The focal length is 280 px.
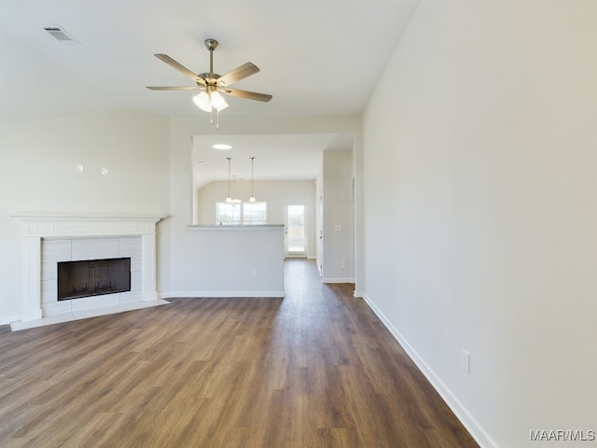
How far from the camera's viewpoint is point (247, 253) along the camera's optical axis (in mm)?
4707

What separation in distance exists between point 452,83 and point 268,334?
2.79 m

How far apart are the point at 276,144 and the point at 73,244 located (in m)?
3.50

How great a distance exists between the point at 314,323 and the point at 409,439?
1909mm

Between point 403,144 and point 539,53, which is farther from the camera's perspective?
point 403,144

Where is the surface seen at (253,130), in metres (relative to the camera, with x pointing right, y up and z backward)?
(-0.74, 1.54, -4.63)

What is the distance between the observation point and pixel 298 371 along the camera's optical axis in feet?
7.54

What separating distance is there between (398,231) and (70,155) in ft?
14.2

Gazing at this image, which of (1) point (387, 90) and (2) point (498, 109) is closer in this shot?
(2) point (498, 109)

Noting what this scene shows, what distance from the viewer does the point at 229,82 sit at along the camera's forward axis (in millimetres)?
2512

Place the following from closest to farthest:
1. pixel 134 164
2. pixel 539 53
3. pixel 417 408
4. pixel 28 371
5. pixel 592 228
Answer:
1. pixel 592 228
2. pixel 539 53
3. pixel 417 408
4. pixel 28 371
5. pixel 134 164

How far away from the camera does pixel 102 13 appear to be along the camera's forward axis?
2322 mm

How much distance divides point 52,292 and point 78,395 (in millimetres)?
2381

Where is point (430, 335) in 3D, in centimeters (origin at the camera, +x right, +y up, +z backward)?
(100, -84, -213)

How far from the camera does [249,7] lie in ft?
7.41

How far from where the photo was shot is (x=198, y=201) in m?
10.2

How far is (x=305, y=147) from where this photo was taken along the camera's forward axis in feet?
18.0

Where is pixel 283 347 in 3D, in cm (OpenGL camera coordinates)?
(-15, -120, -274)

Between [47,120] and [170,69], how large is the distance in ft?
6.29

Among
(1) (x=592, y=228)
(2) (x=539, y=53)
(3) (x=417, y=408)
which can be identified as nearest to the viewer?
(1) (x=592, y=228)

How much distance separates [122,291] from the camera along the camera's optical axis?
14.0ft

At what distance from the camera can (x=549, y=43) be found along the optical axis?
1072 millimetres

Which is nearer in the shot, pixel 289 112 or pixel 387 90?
pixel 387 90
